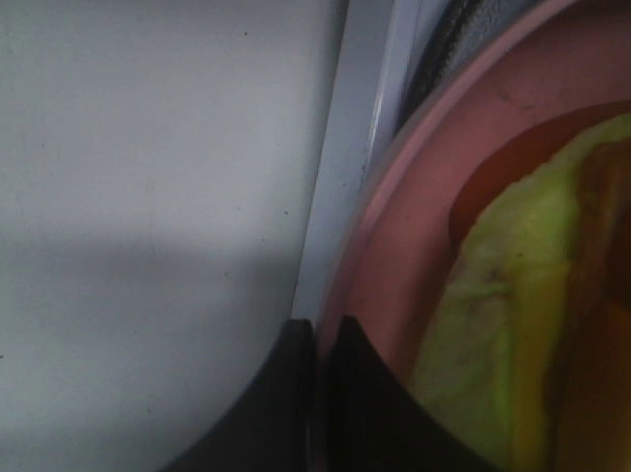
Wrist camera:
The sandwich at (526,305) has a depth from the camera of 12.1 centimeters.
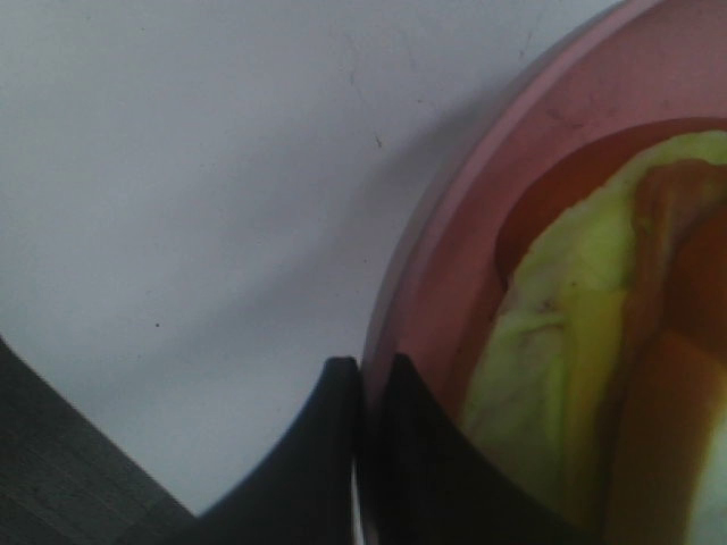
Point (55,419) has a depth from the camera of 22.5 centimeters.
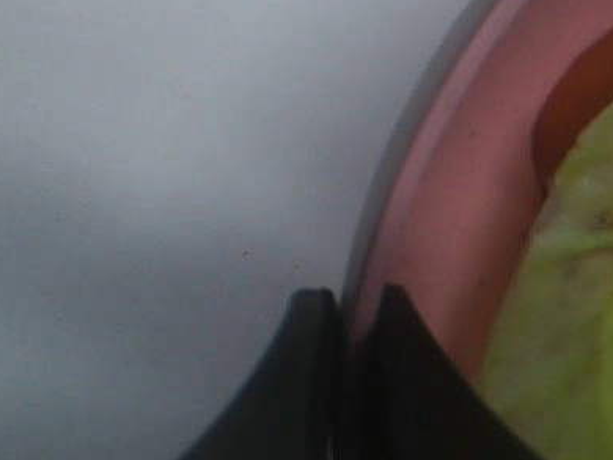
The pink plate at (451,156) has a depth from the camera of 12.4 centimeters.
